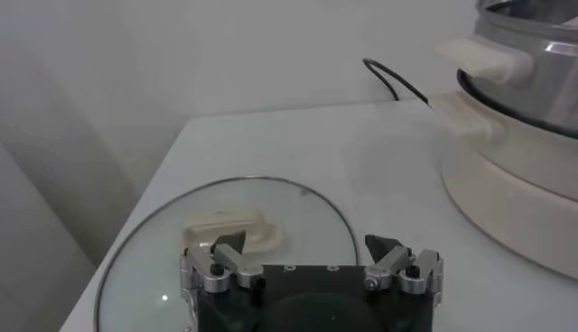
How far into the scene is the point at column 430, row 20, counting from the camera? [cm]
Answer: 54.8 cm.
i need the depth for the point at column 471, row 56
[cm]
Answer: About 25.9 cm.
What's the distance to the point at column 371, row 146 from the camera position? [cm]
Answer: Close to 50.0 cm.
What is the depth value of the point at column 551, row 119? [cm]
Answer: Somewhere near 23.8 cm.
How far does the point at column 551, row 119 sit from the point at column 138, row 98? [cm]
Answer: Somewhere around 65.0 cm.
How far does the point at column 138, row 98 lie from the point of view of this shot? [cm]
Answer: Roughly 60.9 cm.
the depth at the point at column 321, row 141? [cm]
Answer: It's 52.5 cm away.
What's the z-distance of the point at column 316, row 117 from the camera? [cm]
Answer: Roughly 60.0 cm from the viewpoint.
